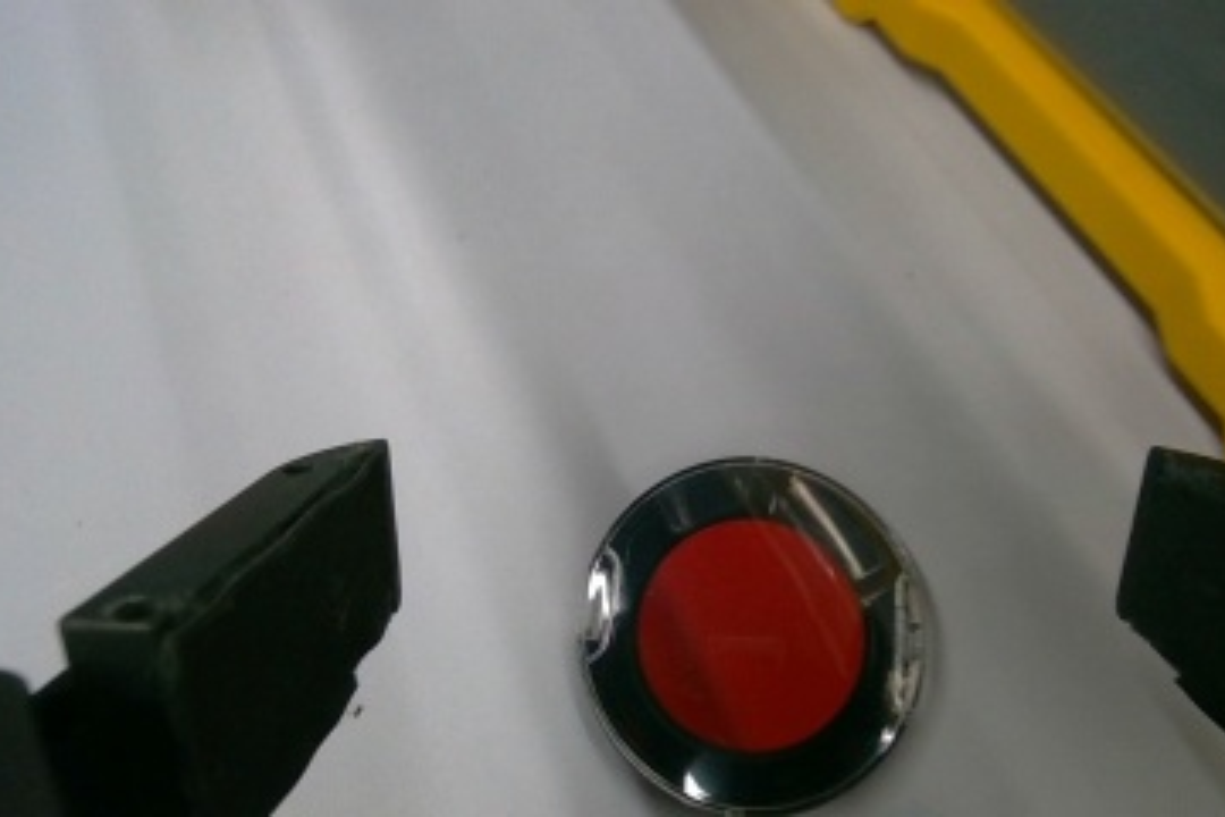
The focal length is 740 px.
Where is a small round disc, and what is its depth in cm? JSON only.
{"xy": [753, 628], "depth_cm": 13.4}
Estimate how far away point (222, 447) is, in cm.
15.9
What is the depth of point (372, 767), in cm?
13.5
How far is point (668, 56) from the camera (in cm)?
19.7
